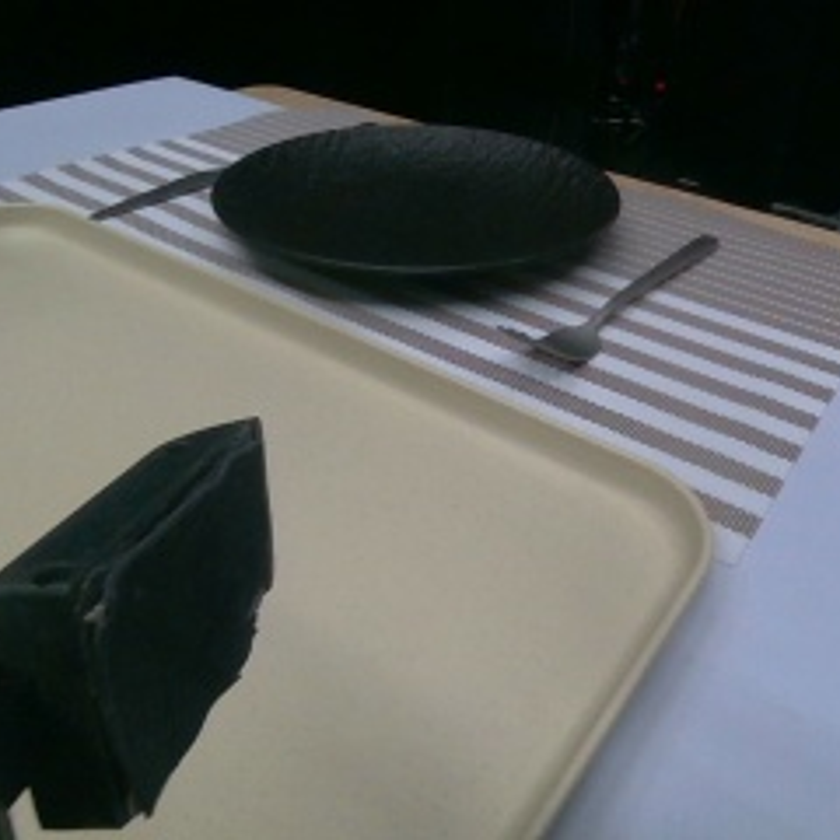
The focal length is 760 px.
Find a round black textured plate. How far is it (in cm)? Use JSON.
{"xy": [376, 201], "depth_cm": 41.4}
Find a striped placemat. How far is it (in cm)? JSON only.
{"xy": [705, 390], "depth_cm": 29.9}
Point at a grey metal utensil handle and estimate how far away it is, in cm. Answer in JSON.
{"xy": [691, 253], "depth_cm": 39.4}
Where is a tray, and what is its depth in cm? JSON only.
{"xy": [8, 344], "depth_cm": 29.2}
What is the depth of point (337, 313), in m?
0.331
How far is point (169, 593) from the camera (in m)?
0.067
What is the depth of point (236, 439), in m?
0.082
